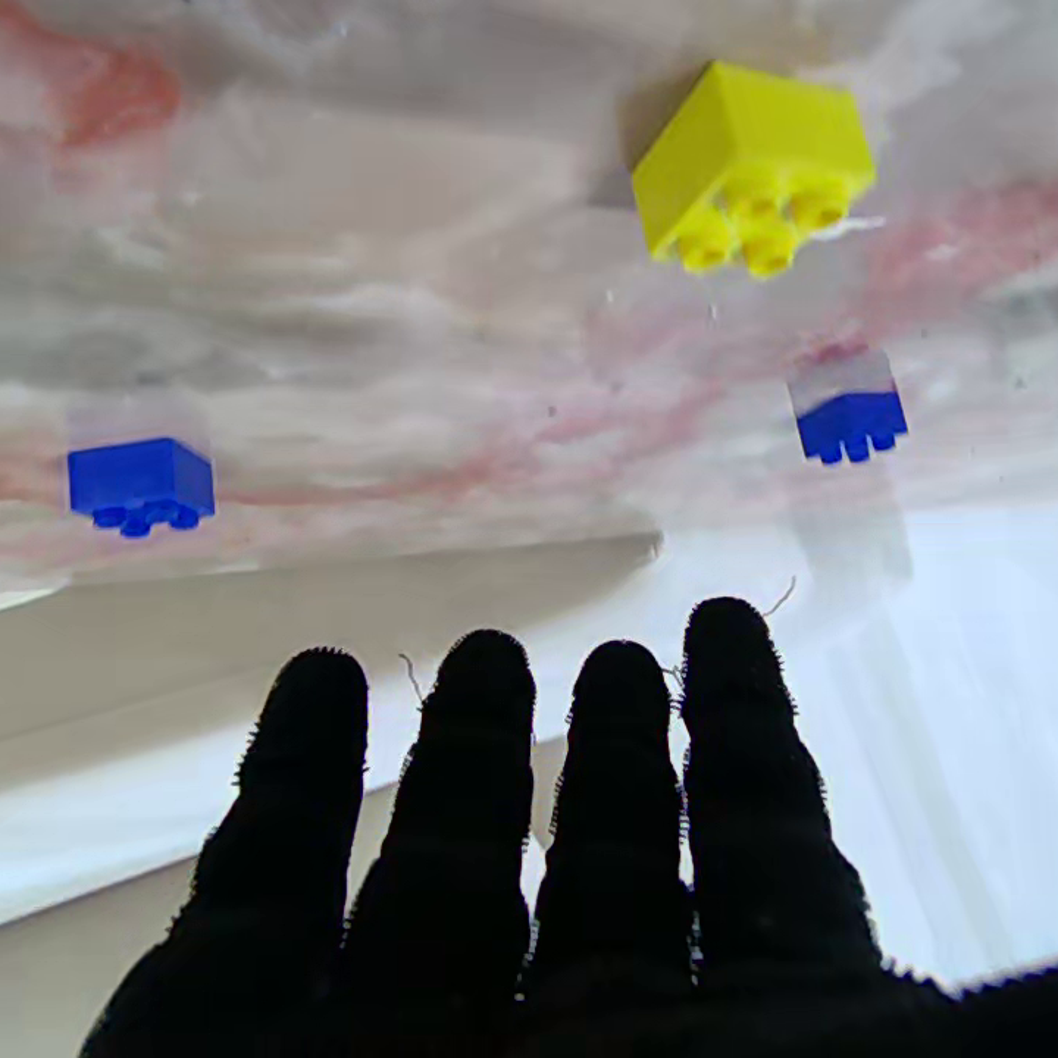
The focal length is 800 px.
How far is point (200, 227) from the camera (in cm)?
15.5
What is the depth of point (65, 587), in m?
0.391
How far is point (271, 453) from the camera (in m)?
0.276
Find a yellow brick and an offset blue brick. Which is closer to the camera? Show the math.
Yellow brick: pixel (754, 174), depth ~ 14.2 cm
Offset blue brick: pixel (146, 479), depth ~ 24.6 cm
Compare the depths: 14.2 < 24.6
Closer: yellow brick
